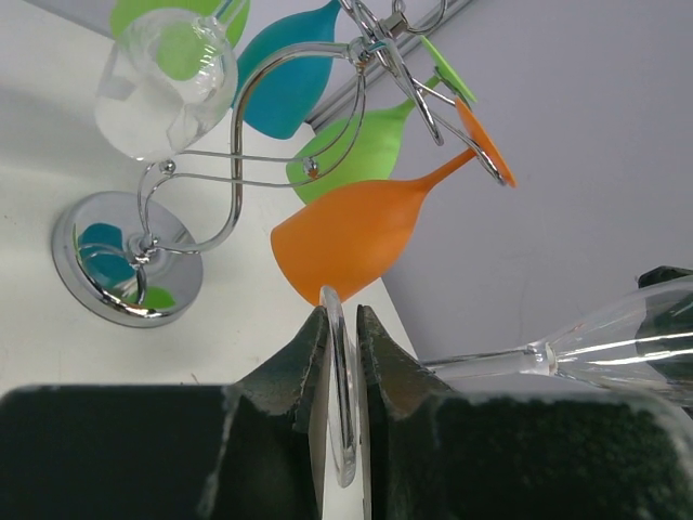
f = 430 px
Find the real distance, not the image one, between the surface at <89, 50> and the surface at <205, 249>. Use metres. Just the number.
0.329

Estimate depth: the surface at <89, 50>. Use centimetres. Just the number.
52.1

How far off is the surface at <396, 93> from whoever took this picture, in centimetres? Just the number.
88.5

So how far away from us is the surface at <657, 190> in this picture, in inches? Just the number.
25.0

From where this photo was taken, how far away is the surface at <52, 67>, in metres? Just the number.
0.465

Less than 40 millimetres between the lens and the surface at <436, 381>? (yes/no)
No.

